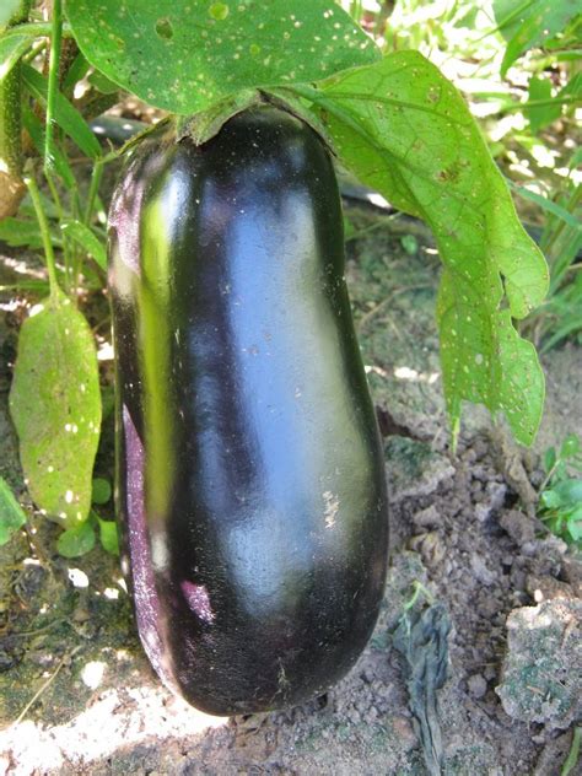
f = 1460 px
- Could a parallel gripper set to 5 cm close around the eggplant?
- No
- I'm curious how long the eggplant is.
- 19.0 cm
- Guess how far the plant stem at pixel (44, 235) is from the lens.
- 53.6 cm
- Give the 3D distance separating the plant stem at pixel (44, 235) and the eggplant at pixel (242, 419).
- 12.2 cm
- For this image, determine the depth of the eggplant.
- 46.7 cm
